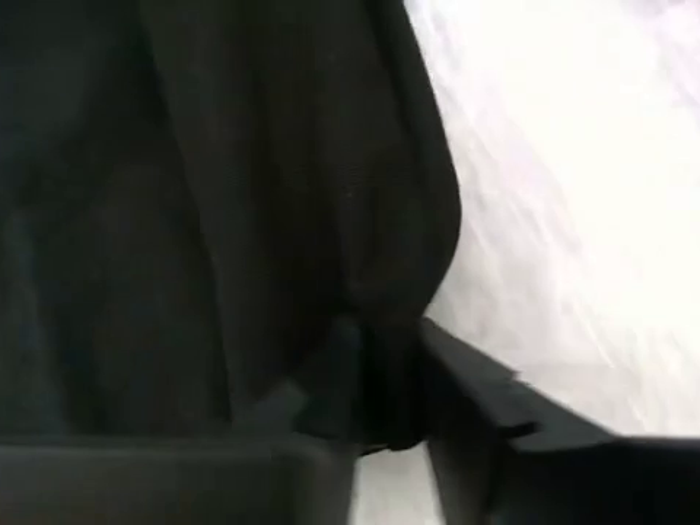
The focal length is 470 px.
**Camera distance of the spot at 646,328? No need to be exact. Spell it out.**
eleven centimetres

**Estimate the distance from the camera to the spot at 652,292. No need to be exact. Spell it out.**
eleven centimetres

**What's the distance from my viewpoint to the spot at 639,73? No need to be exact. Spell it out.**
twelve centimetres

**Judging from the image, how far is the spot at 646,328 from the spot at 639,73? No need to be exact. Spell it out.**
six centimetres

